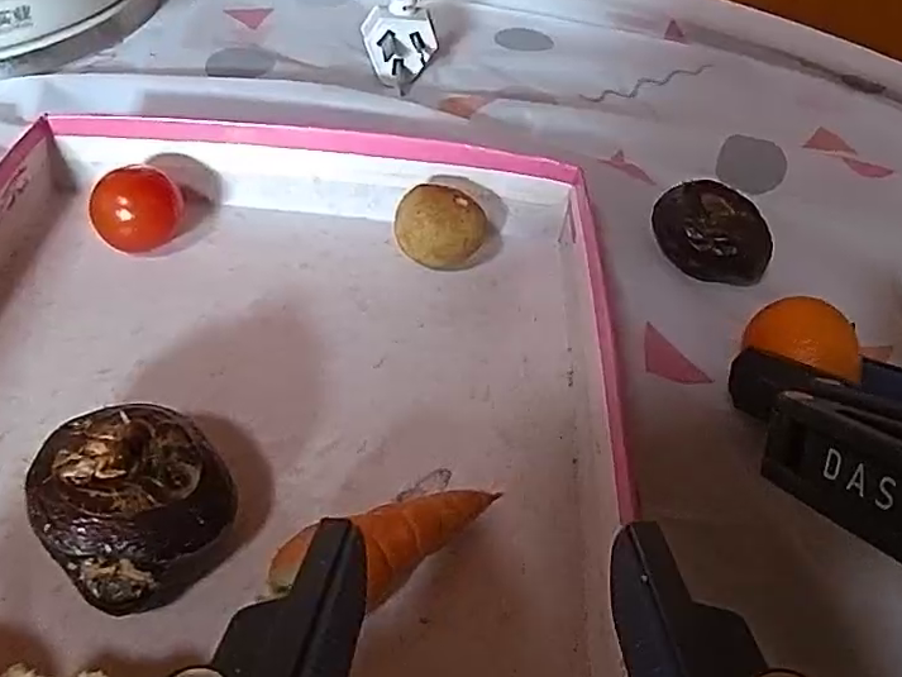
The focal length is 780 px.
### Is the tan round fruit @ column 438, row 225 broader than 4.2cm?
no

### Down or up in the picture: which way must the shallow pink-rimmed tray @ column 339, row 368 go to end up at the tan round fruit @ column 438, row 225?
up

